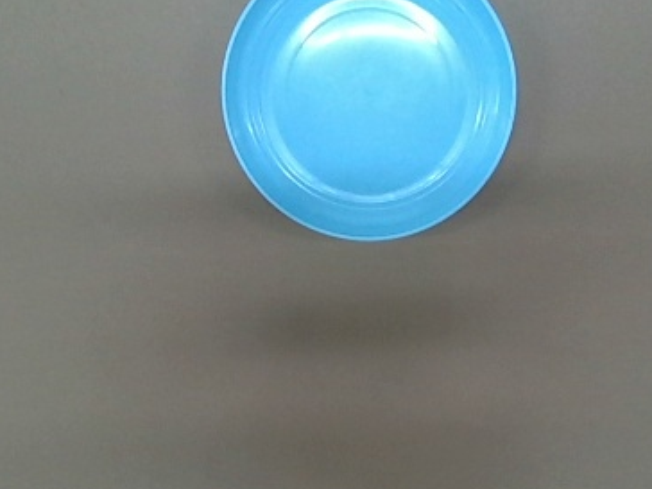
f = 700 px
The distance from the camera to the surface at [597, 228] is 19.8 inches.
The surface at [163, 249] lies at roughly 20.9 inches from the camera.
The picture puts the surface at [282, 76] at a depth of 19.1 inches.
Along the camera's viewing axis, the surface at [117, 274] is 21.2 inches out.
